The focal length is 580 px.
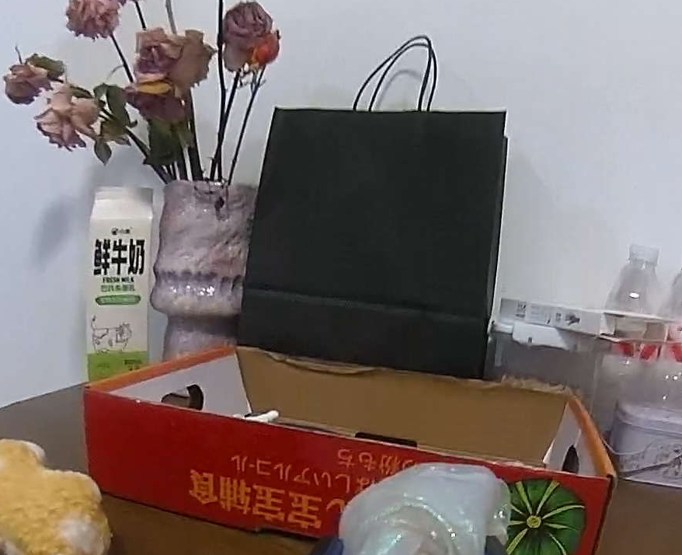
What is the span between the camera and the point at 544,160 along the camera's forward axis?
618 millimetres

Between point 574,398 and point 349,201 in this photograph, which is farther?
point 349,201

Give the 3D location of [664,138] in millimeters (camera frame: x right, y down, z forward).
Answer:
(356, -178, 574)

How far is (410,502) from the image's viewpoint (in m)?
0.129

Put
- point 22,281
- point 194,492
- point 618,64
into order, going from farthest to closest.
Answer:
point 22,281 → point 618,64 → point 194,492

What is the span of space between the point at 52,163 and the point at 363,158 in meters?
0.563

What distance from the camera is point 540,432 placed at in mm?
472

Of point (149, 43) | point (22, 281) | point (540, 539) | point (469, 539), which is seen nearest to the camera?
point (469, 539)

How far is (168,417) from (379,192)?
0.323 m

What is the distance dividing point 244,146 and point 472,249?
1.155ft

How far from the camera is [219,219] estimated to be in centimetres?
60.9

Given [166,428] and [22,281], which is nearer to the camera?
[166,428]

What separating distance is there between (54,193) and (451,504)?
0.887 m

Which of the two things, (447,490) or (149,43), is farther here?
(149,43)

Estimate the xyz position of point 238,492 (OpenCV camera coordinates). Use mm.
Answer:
(-62, 121, 312)

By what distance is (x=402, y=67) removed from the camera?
0.671 m

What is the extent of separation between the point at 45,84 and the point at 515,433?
2.230 feet

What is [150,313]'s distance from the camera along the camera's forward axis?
2.172ft

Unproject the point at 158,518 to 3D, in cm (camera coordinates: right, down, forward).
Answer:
(-11.6, 14.2, 32.0)

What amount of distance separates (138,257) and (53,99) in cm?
20.5

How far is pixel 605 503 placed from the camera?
10.01 inches

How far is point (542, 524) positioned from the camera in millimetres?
262

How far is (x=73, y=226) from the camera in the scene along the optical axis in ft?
2.707
